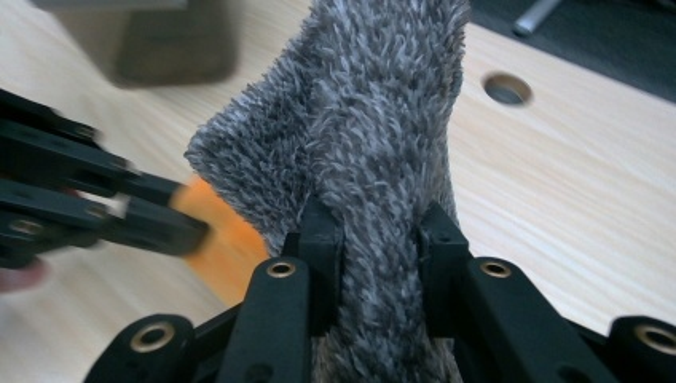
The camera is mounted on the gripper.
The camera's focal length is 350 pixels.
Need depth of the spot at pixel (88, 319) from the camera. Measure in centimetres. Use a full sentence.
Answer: Looking through the camera, the spot at pixel (88, 319) is about 21 centimetres away.
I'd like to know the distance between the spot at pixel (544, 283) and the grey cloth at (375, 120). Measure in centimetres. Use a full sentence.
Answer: Between the spot at pixel (544, 283) and the grey cloth at (375, 120), the distance is 22 centimetres.
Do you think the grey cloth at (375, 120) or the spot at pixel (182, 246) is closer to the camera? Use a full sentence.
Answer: Out of the grey cloth at (375, 120) and the spot at pixel (182, 246), closest to the camera is the grey cloth at (375, 120).
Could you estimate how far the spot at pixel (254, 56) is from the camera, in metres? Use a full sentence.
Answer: From where the picture was taken, the spot at pixel (254, 56) is about 0.35 metres away.
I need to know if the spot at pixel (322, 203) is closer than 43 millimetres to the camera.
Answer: Nope
